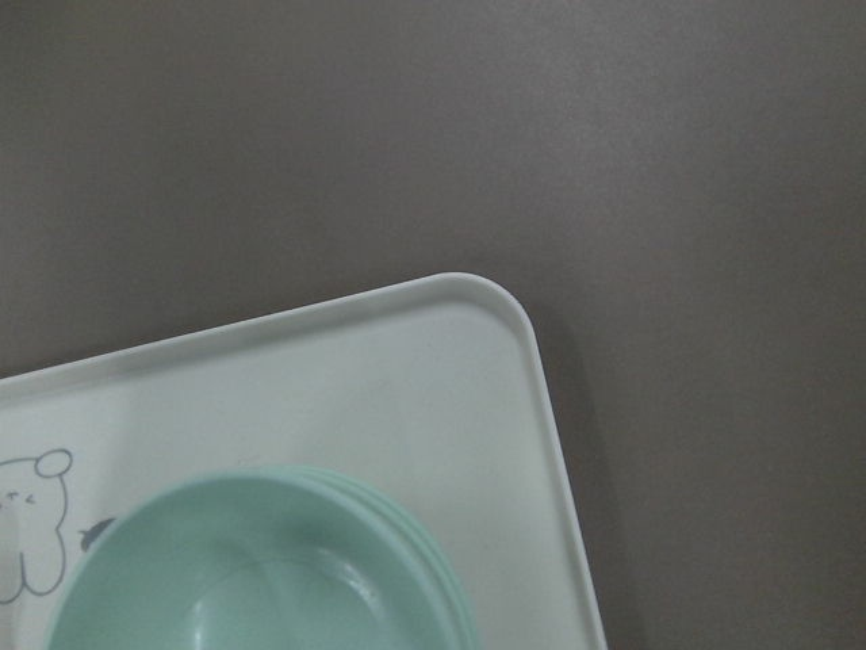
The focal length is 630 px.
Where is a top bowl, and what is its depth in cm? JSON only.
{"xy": [260, 558], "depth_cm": 24.1}
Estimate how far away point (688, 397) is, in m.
0.254
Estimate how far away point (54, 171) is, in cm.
31.3
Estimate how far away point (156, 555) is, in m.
0.216
